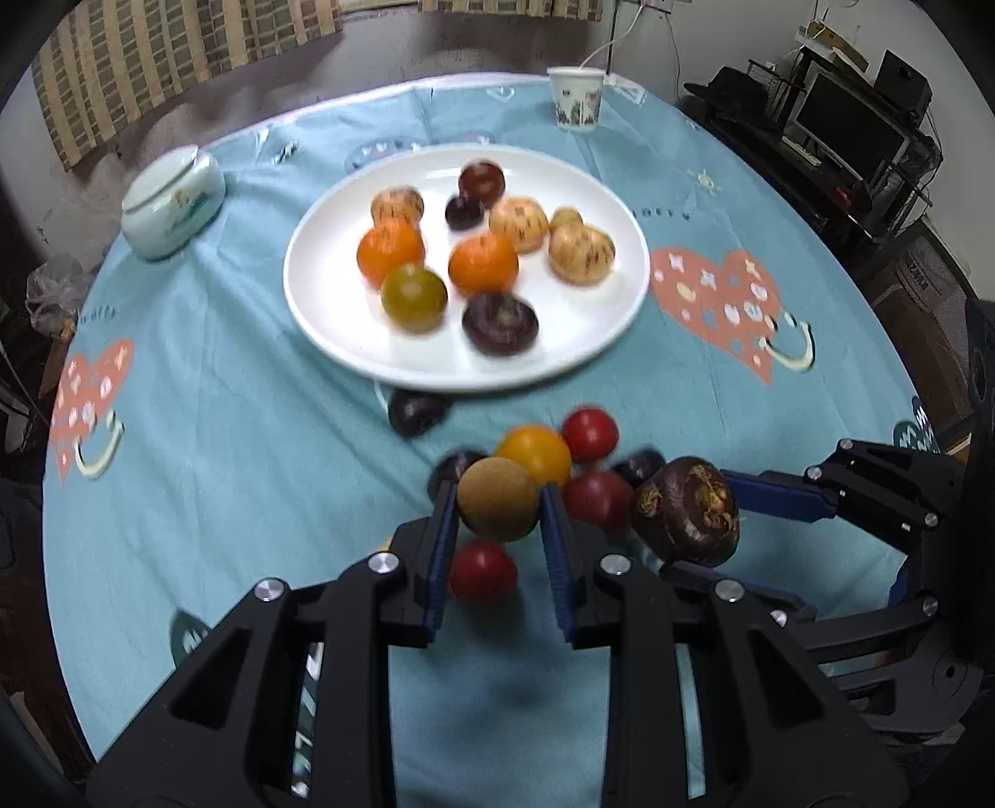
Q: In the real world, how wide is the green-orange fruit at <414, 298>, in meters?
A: About 0.038 meters, judging by the image.
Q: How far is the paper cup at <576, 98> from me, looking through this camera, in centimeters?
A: Close to 34.8 centimeters.
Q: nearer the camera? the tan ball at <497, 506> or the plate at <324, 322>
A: The tan ball.
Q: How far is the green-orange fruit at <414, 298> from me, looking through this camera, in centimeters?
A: About 20.6 centimeters from the camera.
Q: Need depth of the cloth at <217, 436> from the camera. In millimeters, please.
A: I'd say 197 millimeters.
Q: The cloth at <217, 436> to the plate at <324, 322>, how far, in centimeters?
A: Approximately 10.4 centimeters.
